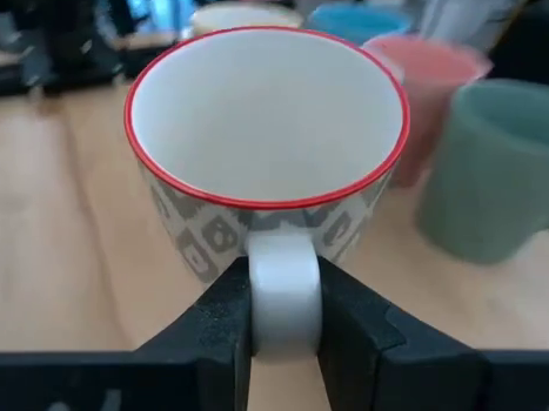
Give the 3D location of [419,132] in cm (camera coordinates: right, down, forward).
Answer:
(10.6, -5.4, 28.7)

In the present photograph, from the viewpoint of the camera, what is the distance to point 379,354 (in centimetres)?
6.1

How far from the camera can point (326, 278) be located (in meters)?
0.090

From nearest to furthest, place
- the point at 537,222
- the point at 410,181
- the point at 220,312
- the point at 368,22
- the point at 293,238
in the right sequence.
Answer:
1. the point at 220,312
2. the point at 293,238
3. the point at 537,222
4. the point at 410,181
5. the point at 368,22

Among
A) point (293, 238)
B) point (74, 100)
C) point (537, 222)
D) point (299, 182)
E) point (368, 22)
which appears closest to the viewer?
point (293, 238)

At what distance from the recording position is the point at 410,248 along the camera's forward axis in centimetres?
27.9

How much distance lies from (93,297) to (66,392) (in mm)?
265

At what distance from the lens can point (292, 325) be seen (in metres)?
0.086

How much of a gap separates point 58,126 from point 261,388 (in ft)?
1.262

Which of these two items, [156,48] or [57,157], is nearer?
[57,157]

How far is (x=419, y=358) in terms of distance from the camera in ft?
0.173

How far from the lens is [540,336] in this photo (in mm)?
237

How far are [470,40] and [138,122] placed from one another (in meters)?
3.161

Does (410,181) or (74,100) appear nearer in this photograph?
(410,181)

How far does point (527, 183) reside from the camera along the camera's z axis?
0.218 metres

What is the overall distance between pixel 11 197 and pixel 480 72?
1.339ft

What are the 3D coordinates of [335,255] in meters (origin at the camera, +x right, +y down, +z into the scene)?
(0.018, 0.015, 0.115)

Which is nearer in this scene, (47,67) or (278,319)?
(278,319)

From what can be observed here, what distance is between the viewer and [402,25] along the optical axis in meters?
0.356

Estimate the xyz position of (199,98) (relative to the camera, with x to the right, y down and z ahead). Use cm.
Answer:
(-2.7, -3.8, 13.3)

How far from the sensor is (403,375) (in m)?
0.055

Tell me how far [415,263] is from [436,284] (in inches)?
0.76

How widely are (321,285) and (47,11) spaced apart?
0.532 m
